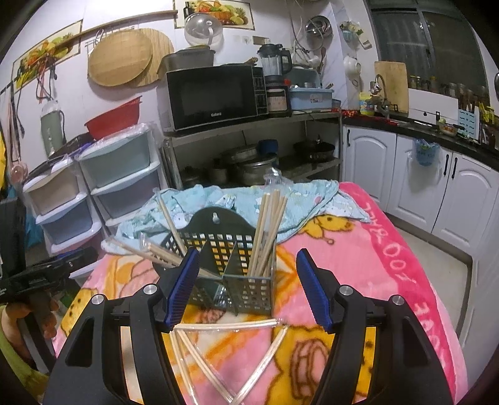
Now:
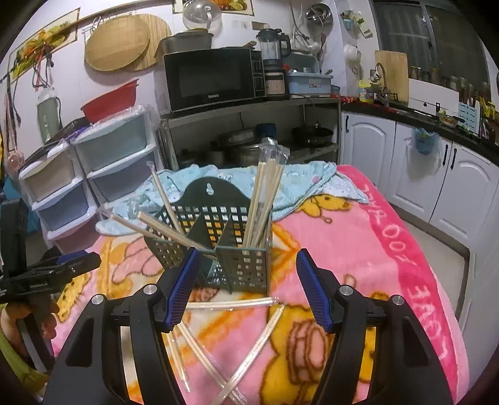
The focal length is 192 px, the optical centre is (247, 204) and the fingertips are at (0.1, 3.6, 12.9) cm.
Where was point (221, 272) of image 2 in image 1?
[226, 294]
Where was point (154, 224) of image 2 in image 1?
[163, 254]
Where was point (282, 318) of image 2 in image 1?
[286, 339]
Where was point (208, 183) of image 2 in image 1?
[214, 213]
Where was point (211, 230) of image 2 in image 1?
[217, 255]
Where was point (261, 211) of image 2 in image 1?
[266, 239]
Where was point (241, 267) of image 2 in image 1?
[246, 292]
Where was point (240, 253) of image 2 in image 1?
[246, 280]
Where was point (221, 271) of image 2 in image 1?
[227, 294]
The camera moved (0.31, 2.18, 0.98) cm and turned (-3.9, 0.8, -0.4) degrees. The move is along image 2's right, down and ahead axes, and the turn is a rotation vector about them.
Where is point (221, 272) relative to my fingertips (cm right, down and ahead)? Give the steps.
In image 1: (226, 294)
Lens distortion: small
With the camera's turn undone = (226, 294) rotated by (3.9, -0.8, 0.4) degrees = (223, 279)
Parallax in y = 279 - 272 = 7 px, too small to triangulate
Depth by eye: about 25.5 cm
Right of the camera: about -3.7 cm
Down from the camera: about 9.4 cm
From the fingertips = (right, down, depth) - fingertips = (-3.7, 9.4, 25.5) - (0.1, 3.6, 12.9) = (-3.8, 5.8, 12.6) cm
Is that point where the fingertips would close? no
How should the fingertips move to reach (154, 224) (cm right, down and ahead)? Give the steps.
In image 1: (163, 254)
Lens distortion: too large to triangulate
Depth by eye: about 19.8 cm
Right of the camera: about -10.5 cm
Down from the camera: about 2.2 cm
From the fingertips = (right, down, depth) - fingertips = (-10.5, 2.2, 19.8) - (0.1, 3.6, 12.9) = (-10.6, -1.4, 6.9) cm
Is that point where the fingertips would close? no
